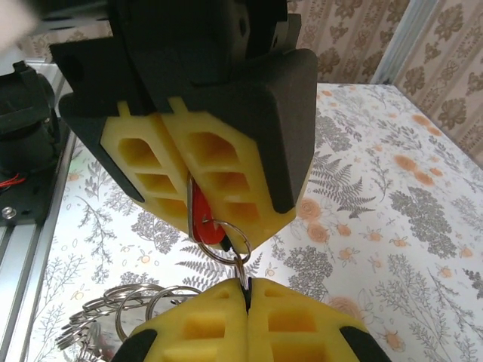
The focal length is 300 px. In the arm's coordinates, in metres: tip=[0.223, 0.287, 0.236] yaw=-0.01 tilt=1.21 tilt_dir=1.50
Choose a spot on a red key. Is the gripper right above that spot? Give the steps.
Red key: at (200, 215)
Going straight down, the gripper lands: below the picture
Offset right in the picture ≈ -0.018 m
Offset up in the picture ≈ 0.016 m
Picture right, in the arm's axes = (cos(yaw), sin(yaw)) = (cos(-0.01), sin(-0.01)) = (1.000, -0.010)
Picture up, in the arm's axes = (-sin(yaw), cos(yaw)) = (0.010, 1.000)
Move = offset right * picture right + offset up * picture up = -0.018 * (1.000, -0.010) + 0.016 * (0.010, 1.000) = (-0.018, 0.016) m
Target = tip + move = (0.223, 0.287) + (-0.018, 0.016) = (0.205, 0.303) m
Distance to move = sqrt((-0.018)^2 + 0.016^2) = 0.024 m
Lined up (within 0.02 m)? 0.024 >= 0.02, so no
